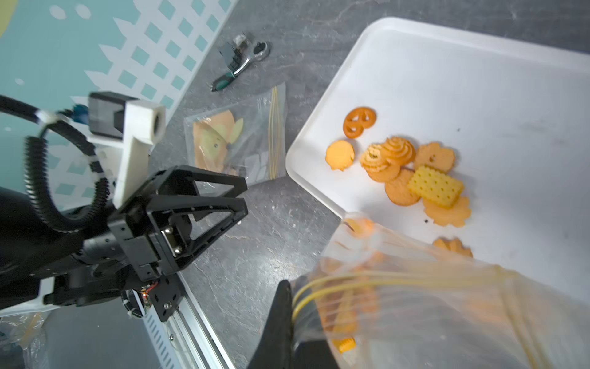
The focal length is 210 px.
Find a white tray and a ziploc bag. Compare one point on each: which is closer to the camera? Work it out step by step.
White tray: at (494, 96), depth ~ 24.3 cm
Ziploc bag: at (234, 136), depth ~ 41.0 cm
Compare the depths: 24.3 < 41.0
Answer: white tray
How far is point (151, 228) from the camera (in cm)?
17.9
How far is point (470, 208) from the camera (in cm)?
23.3
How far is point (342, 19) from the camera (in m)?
0.363
